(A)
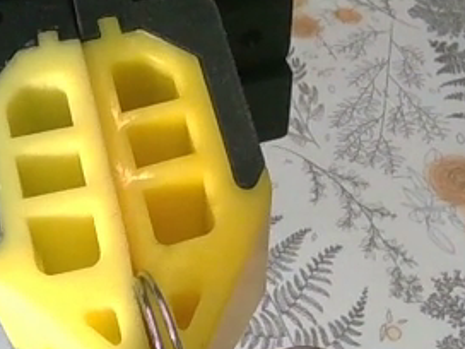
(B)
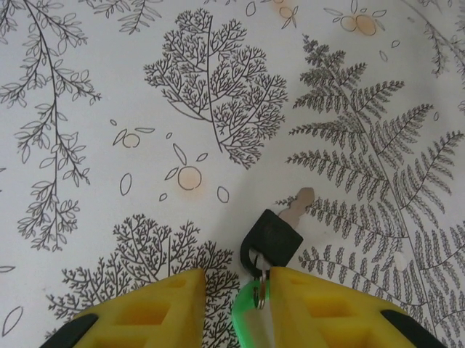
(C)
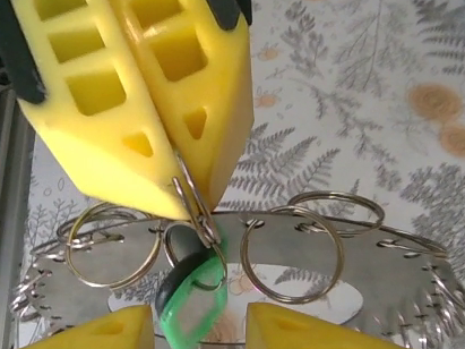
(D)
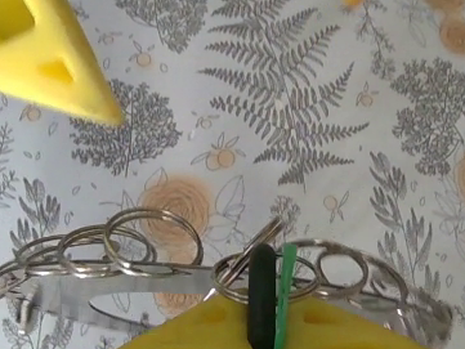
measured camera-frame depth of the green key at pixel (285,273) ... 0.087 metres
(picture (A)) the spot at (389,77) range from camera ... 0.478 metres
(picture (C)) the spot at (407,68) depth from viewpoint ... 0.381 metres
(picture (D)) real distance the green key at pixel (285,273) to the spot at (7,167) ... 0.240 metres
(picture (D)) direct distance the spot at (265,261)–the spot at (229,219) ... 0.200 metres
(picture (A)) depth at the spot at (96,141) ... 0.109 metres
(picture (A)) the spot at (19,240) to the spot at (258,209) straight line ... 0.039 metres
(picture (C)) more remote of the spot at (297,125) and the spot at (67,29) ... The spot at (297,125)
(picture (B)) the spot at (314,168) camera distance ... 0.116 metres
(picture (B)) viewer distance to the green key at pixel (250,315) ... 0.094 metres
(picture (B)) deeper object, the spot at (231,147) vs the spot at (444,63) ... The spot at (444,63)
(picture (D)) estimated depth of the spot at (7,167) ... 0.285 metres
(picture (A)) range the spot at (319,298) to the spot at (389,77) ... 0.190 metres
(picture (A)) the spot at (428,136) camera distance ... 0.440 metres
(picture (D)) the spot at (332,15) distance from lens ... 0.335 metres
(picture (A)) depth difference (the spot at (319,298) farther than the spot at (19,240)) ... 0.256 metres
